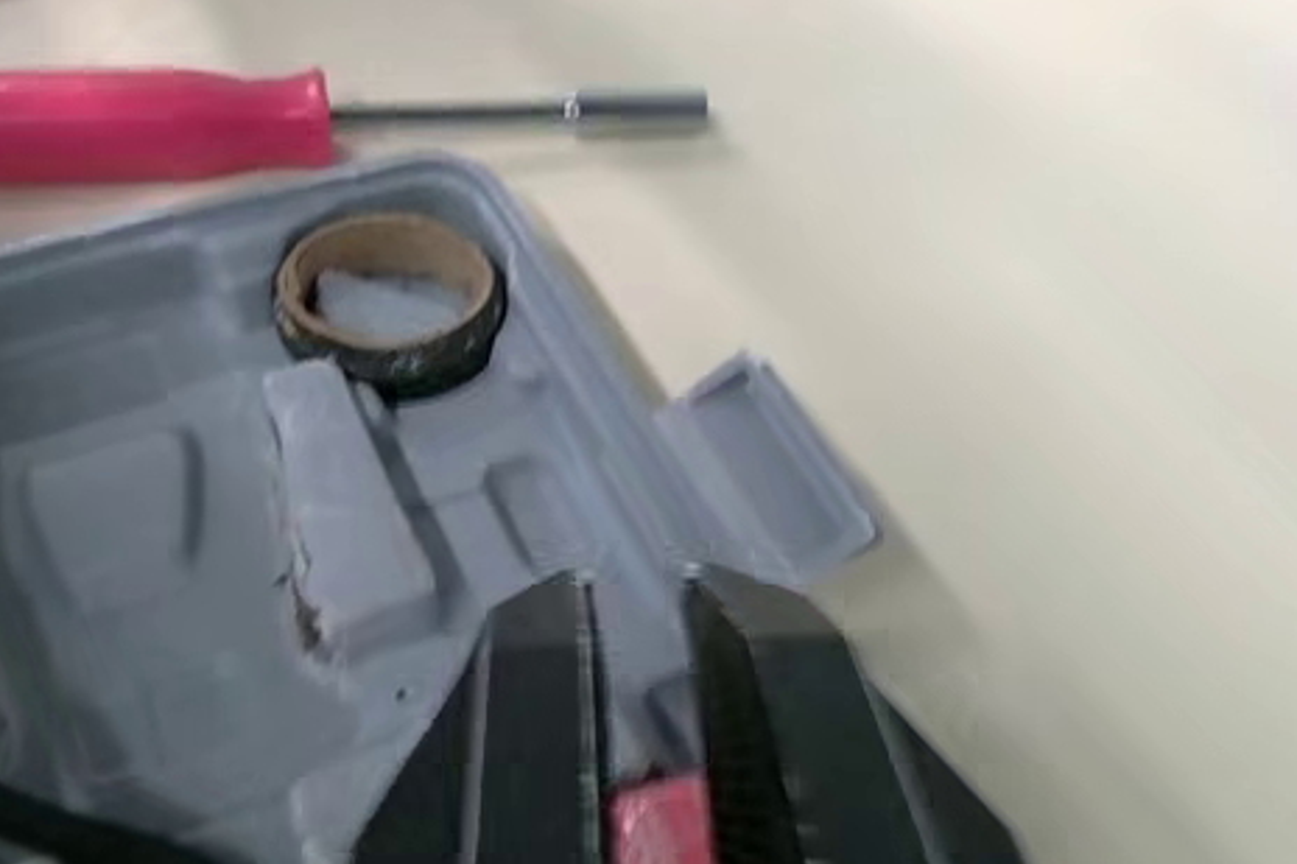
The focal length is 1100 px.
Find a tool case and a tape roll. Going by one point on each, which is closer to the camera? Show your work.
Tool case: pixel (23, 538), depth ~ 17.2 cm
Tape roll: pixel (373, 244), depth ~ 20.7 cm
Comparison: 17.2 < 20.7
Answer: tool case
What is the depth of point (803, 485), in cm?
17.1
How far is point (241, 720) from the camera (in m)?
0.155
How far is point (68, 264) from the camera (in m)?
0.197
